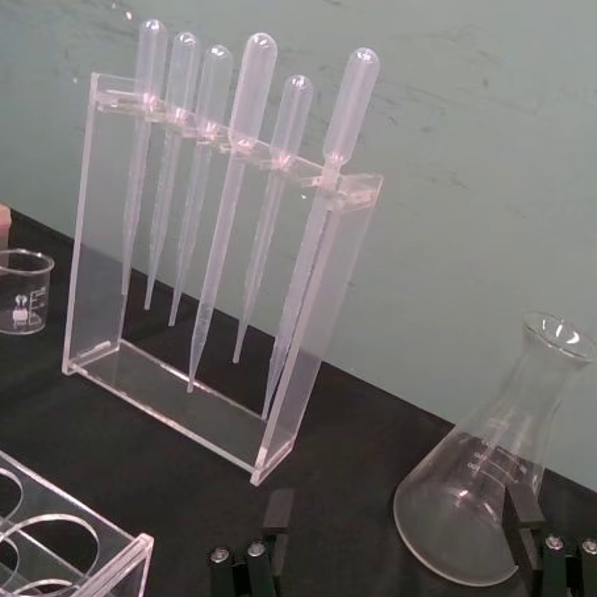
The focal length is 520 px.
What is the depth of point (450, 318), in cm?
68.1
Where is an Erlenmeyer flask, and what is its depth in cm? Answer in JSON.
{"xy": [450, 500], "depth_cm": 28.4}
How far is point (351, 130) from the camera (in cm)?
24.4
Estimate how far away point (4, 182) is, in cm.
87.4
